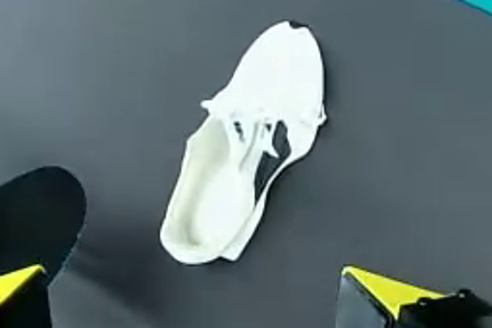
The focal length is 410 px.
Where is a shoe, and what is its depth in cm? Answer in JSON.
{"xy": [267, 116], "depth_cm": 40.5}
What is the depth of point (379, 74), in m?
0.443
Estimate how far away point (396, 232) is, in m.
0.410
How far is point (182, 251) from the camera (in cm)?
39.4
